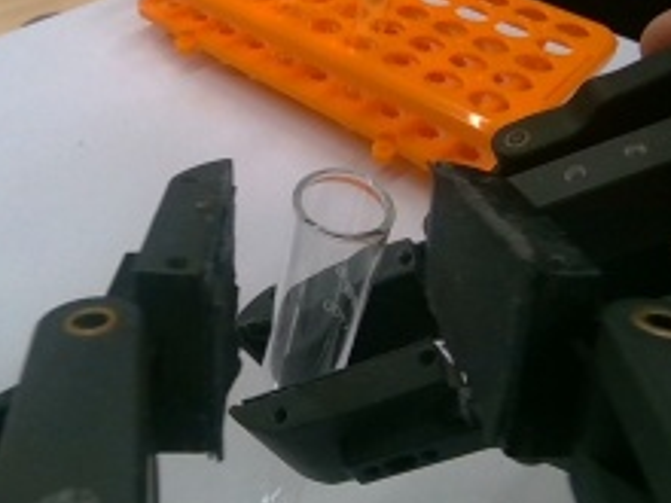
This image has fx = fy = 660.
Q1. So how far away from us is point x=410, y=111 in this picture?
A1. Estimated at 30 centimeters.

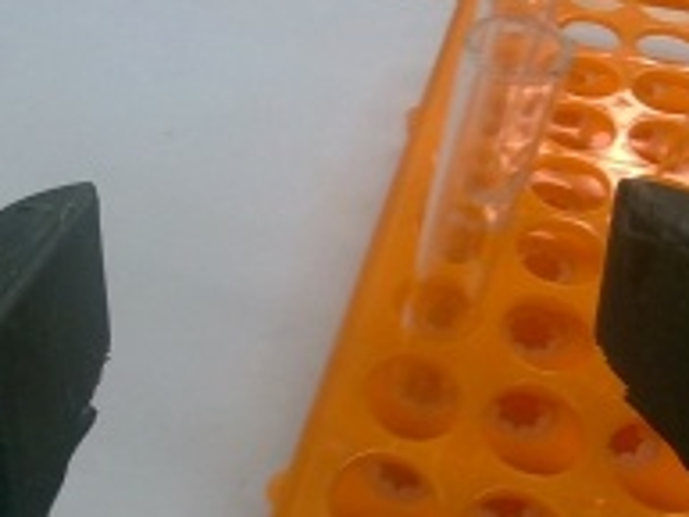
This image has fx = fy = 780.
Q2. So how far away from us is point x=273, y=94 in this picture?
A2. Estimated at 29 centimeters.

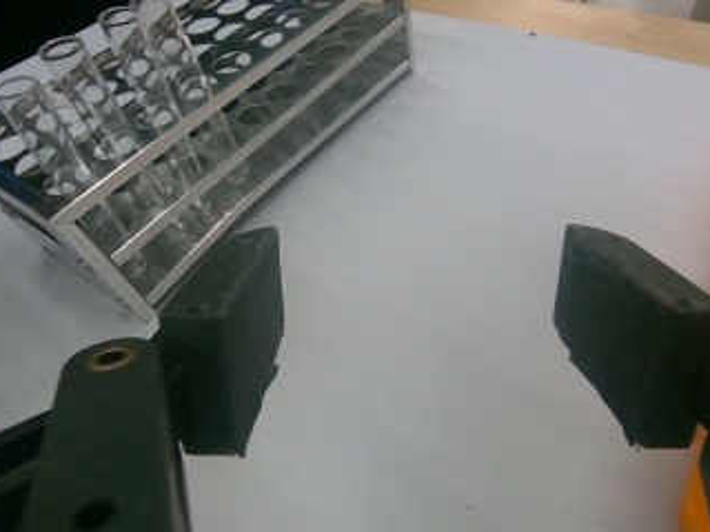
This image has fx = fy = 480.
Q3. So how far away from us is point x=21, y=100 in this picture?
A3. Estimated at 17 centimeters.

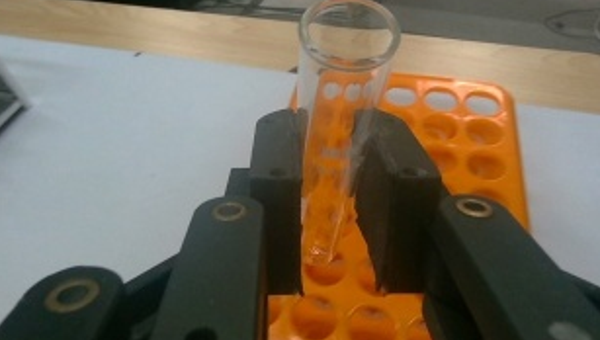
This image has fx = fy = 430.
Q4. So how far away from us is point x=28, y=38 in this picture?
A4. Estimated at 39 centimeters.

